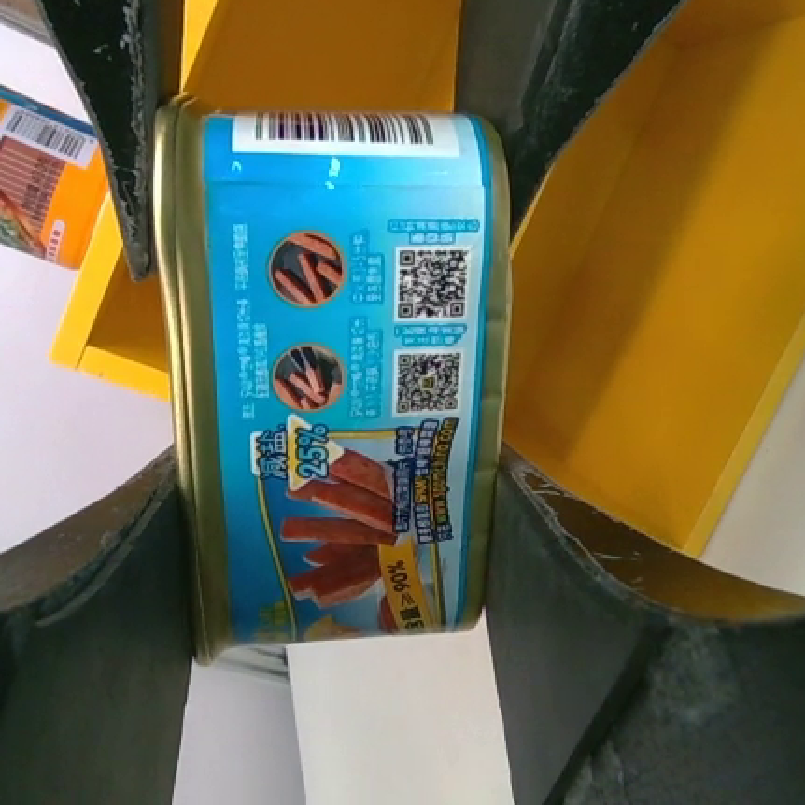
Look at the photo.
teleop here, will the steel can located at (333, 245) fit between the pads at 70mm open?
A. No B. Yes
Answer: B.
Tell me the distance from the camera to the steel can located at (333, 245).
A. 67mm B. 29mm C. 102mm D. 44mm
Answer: C.
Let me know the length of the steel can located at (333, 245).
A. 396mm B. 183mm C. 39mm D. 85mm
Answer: D.
